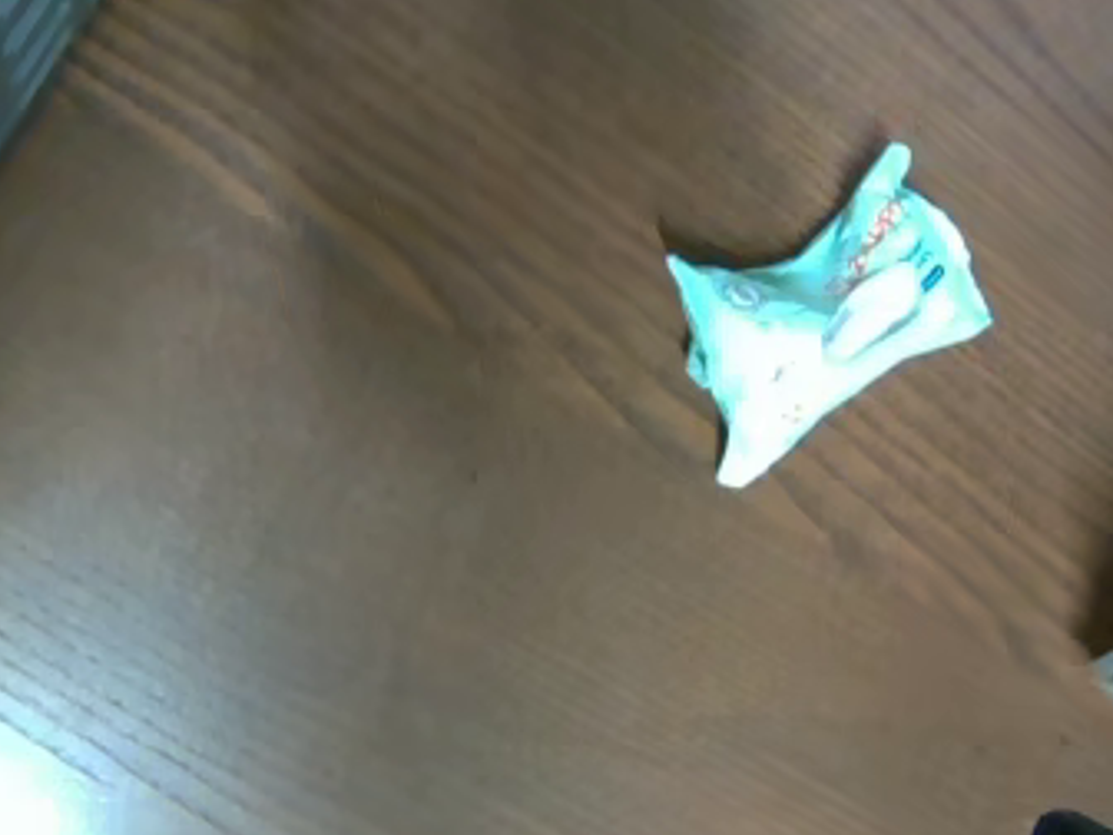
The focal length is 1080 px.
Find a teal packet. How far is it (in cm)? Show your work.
Location: (813, 323)
Opposite edges: (692, 378), (961, 242)
Span in pixels = √((961 - 692)² + (378 - 242)²) = 301 px
Physical span ≈ 10.4 cm
Distance = focal length × physical span / span in pixels = 1080 × 10.4 / 301 = 37.3 cm
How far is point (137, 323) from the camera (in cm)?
34.2
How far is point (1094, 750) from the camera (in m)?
0.426
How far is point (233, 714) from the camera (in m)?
0.349
